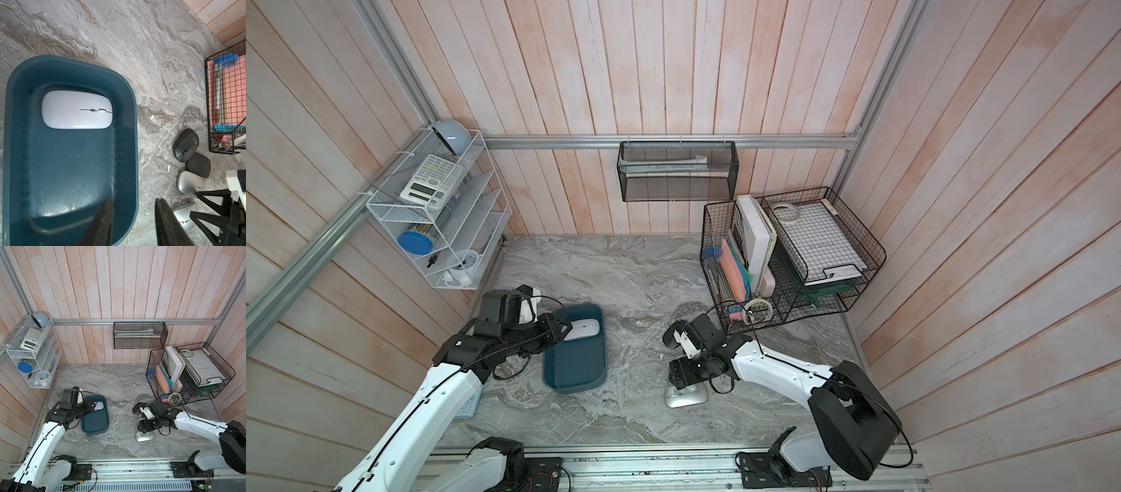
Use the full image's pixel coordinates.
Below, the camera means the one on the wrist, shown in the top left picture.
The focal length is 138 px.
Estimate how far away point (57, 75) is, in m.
0.20
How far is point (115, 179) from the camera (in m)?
0.27
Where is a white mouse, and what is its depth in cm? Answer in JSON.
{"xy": [77, 109], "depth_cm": 21.7}
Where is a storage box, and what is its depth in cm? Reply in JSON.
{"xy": [15, 128], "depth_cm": 15.9}
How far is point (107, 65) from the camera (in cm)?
27.9
